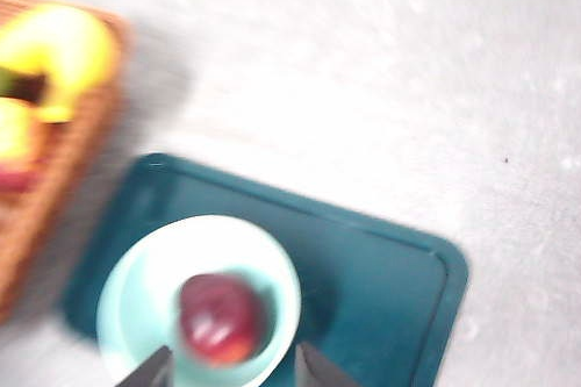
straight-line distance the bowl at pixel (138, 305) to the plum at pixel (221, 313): 62 mm.
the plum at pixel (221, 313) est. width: 52 mm.
